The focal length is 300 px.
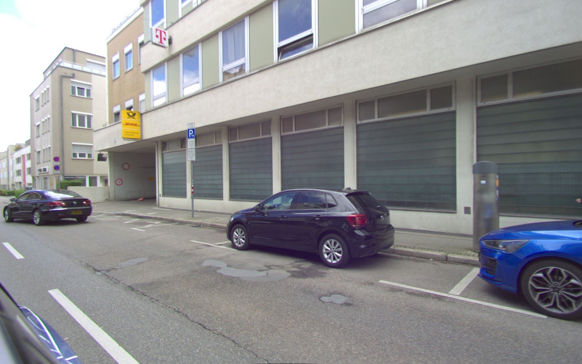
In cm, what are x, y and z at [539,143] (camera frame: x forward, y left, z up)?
(684, -571, 82)

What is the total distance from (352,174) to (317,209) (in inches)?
178

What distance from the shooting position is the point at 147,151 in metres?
24.6

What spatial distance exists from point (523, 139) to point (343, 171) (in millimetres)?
4847

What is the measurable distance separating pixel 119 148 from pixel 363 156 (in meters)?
18.9

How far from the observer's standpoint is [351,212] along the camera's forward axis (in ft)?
17.7

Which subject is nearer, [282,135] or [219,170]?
[282,135]

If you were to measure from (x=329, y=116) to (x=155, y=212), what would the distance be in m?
11.3

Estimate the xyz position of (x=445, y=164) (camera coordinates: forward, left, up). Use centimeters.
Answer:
(815, -428, 42)

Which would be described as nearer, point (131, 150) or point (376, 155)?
point (376, 155)

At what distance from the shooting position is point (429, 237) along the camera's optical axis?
25.1 ft

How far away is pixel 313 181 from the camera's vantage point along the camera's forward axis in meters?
11.2

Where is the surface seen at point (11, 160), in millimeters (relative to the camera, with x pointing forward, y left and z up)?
(78096, 71152, 5031)

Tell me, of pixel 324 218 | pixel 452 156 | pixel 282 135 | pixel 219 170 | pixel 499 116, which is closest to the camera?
pixel 324 218

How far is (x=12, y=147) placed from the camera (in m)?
78.5

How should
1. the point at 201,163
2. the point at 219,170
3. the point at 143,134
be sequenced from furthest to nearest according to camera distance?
the point at 143,134, the point at 201,163, the point at 219,170

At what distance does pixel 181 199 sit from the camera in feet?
56.5

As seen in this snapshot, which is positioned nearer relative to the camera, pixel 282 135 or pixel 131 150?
pixel 282 135

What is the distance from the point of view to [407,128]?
28.7ft

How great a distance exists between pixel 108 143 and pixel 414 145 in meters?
21.7

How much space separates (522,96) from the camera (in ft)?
23.0

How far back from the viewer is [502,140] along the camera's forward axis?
7.29 metres

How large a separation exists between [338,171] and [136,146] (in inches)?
637
